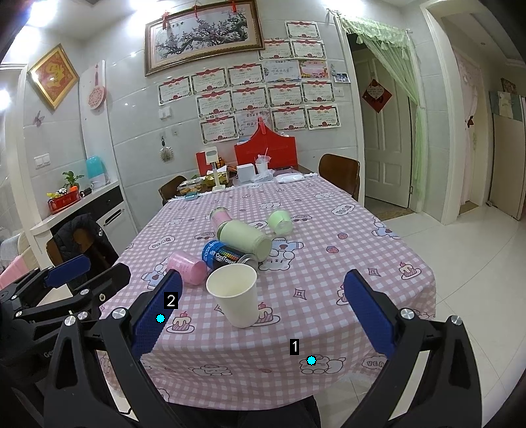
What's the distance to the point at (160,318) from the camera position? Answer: 3 in
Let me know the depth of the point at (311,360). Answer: 10 in
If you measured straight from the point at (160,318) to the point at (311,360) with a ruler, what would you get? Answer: 12 in
